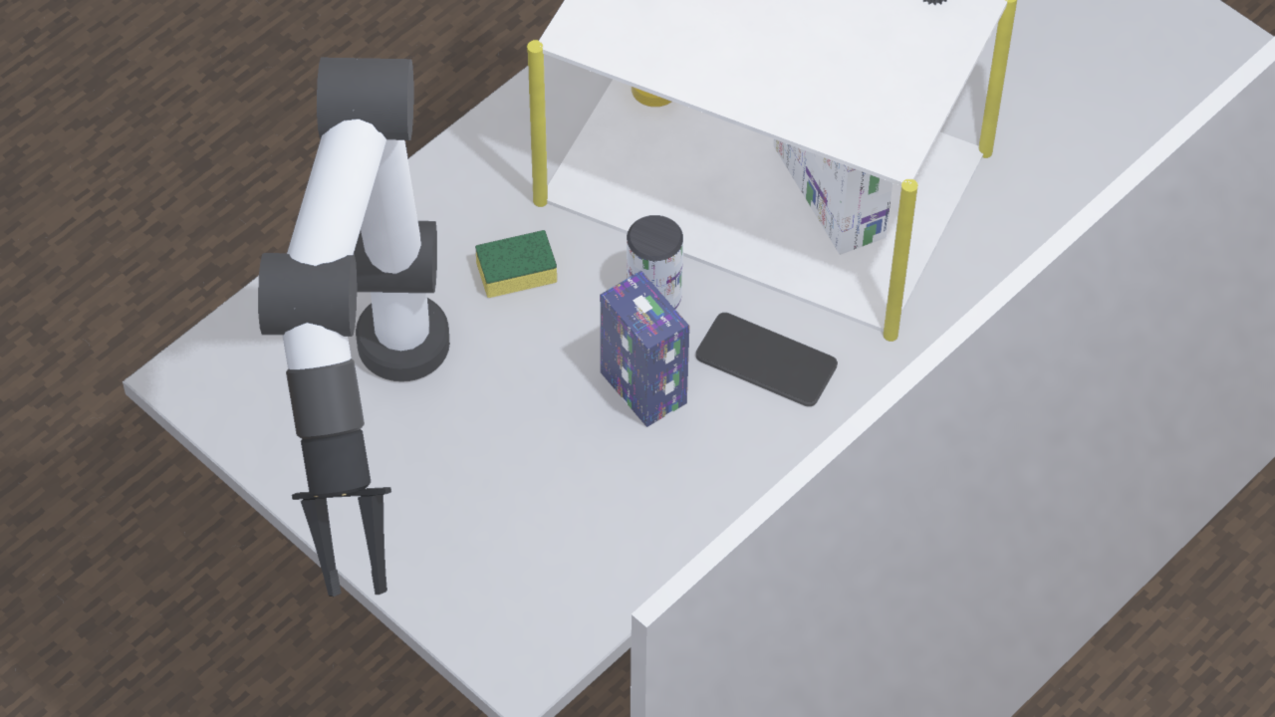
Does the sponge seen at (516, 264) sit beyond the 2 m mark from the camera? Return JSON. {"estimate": true}
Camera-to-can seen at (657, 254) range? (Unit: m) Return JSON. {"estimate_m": 3.61}
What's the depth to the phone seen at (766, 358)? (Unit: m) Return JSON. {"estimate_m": 3.66}
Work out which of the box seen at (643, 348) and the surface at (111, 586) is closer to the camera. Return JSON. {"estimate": "box seen at (643, 348)"}
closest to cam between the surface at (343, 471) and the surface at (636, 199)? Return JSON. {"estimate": "surface at (343, 471)"}
